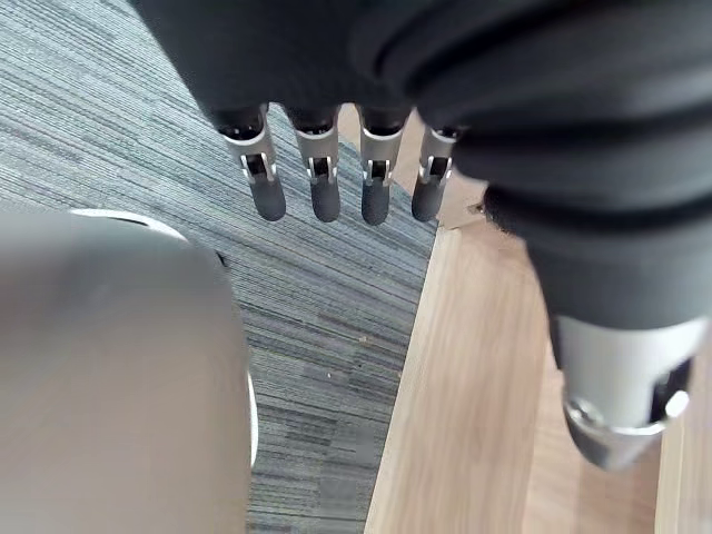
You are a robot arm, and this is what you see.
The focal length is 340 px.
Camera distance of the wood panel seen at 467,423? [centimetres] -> 70.0 centimetres
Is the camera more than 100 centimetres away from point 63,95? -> no
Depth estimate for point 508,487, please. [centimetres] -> 73.4 centimetres
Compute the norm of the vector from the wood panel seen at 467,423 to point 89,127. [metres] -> 0.838 metres
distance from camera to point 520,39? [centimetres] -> 3.9 centimetres
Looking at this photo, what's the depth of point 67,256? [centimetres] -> 14.5 centimetres
